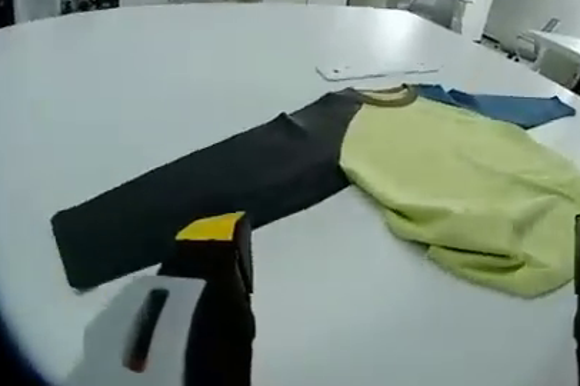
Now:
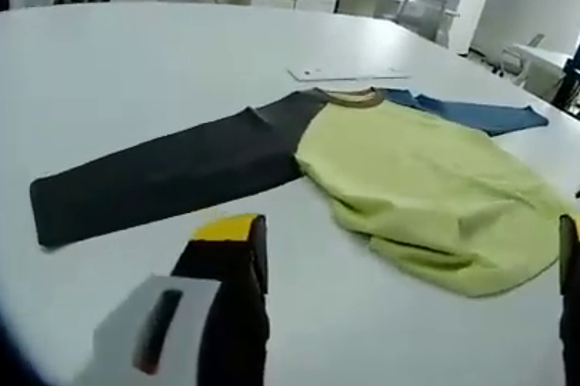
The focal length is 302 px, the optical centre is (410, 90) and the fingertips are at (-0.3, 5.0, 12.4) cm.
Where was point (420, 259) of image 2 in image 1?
[477, 264]
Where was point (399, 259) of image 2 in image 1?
[456, 266]
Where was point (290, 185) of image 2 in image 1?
[339, 195]
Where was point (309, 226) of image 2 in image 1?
[360, 237]
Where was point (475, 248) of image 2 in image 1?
[525, 248]
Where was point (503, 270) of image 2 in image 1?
[553, 269]
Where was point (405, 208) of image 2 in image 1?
[458, 213]
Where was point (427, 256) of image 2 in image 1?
[484, 261]
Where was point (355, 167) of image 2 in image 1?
[400, 172]
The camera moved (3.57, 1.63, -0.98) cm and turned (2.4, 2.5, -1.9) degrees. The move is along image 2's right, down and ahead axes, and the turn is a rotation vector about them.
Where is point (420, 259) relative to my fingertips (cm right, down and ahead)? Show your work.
In image 1: (477, 264)
Lens distortion: too large to triangulate
Depth by eye ≈ 23.5 cm
Right of the camera ≈ 0.9 cm
Down from the camera ≈ 14.8 cm
From the fingertips = (right, down, depth) − fingertips = (0.9, 14.8, 23.5) − (-0.3, 5.0, 12.4) = (1.2, 9.8, 11.1) cm
Would the fingertips close on that exact spot? no
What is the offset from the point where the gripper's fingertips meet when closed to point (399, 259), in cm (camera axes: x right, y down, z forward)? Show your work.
In image 1: (456, 266)
Lens distortion: too large to triangulate
Depth by eye ≈ 23.6 cm
Right of the camera ≈ -1.0 cm
Down from the camera ≈ 14.9 cm
From the fingertips = (right, down, depth) − fingertips = (-1.0, 14.9, 23.6) − (-0.3, 5.0, 12.4) = (-0.7, 9.9, 11.2) cm
Would the fingertips close on that exact spot? no
